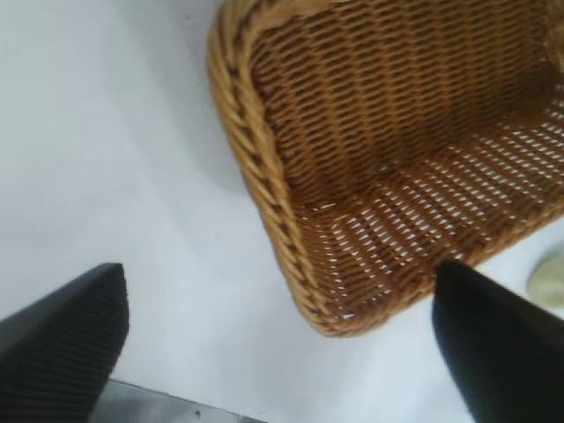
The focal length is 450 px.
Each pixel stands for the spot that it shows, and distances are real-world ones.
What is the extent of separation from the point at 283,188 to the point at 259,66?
85 millimetres

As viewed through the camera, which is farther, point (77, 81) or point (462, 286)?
point (77, 81)

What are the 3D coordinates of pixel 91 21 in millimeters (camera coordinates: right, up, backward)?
(-96, 87, -225)

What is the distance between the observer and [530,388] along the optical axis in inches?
3.25

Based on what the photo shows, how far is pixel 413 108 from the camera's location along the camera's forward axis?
30.1 centimetres

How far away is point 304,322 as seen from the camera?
1.192 ft

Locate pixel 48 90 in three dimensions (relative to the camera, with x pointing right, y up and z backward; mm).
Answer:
(-118, 54, -227)

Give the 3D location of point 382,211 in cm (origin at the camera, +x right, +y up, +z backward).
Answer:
(6.2, -0.8, -29.8)

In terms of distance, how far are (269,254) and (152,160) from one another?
105 mm

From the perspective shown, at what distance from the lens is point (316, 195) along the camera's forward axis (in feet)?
0.970

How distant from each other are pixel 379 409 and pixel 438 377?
0.240ft

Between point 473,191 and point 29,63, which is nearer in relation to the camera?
point 29,63

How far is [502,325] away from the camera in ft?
0.302

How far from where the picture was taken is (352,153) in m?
0.294

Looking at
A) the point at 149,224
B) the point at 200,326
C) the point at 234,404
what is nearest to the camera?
the point at 149,224

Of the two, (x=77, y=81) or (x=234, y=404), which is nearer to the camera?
(x=77, y=81)

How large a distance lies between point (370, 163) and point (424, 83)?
6.2cm

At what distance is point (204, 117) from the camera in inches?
10.45

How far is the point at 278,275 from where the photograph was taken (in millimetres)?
329

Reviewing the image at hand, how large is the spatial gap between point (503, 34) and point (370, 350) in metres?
0.278

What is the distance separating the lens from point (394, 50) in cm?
27.7

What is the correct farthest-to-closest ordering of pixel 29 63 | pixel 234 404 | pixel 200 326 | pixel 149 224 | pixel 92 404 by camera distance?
pixel 234 404 → pixel 200 326 → pixel 149 224 → pixel 29 63 → pixel 92 404

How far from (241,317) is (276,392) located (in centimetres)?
9.8
